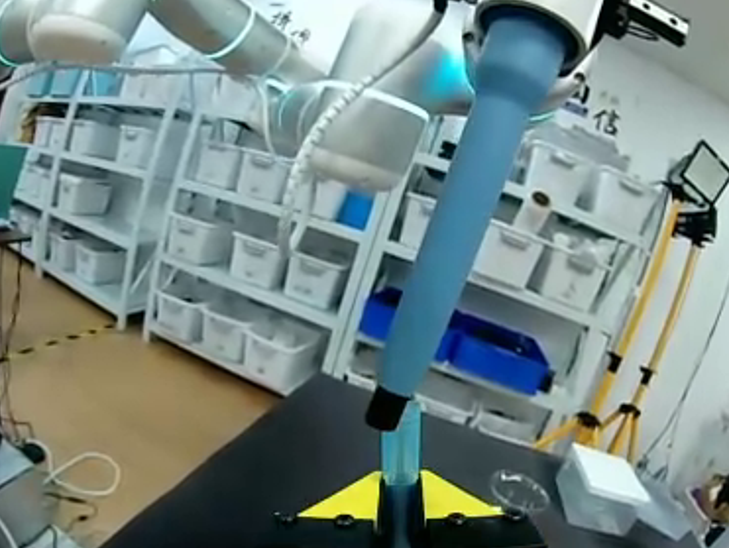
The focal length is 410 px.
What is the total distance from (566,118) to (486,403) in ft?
5.503

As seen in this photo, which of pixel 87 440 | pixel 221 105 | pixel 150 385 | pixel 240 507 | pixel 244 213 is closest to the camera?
pixel 240 507

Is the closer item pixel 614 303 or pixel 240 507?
pixel 240 507

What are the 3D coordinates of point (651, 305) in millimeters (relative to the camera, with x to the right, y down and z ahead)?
(1606, 132, 1930)

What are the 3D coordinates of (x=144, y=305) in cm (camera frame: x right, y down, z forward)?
(-141.8, 16.0, 239.8)

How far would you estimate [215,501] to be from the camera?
1.061 feet

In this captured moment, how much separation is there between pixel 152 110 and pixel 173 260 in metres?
1.384

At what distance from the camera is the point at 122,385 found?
1.690m

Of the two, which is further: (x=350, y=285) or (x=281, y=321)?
(x=281, y=321)

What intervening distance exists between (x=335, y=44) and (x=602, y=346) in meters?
2.429

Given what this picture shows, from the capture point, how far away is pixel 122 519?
952mm

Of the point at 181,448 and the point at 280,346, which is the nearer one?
the point at 181,448

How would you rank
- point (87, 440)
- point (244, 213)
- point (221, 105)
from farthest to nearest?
1. point (244, 213)
2. point (221, 105)
3. point (87, 440)

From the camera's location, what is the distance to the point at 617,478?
0.431 m

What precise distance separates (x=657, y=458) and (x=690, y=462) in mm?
300

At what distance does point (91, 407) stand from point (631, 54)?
342.7 centimetres

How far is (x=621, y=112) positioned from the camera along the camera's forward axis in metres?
1.968

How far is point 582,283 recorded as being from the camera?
1603 millimetres

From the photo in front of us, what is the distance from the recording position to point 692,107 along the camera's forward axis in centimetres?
182.1

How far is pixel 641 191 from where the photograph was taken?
1510mm

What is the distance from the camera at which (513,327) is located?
222.4cm

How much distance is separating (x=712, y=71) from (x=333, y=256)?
8.427 feet

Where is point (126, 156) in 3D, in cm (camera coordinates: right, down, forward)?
(-147.2, -76.5, 219.8)
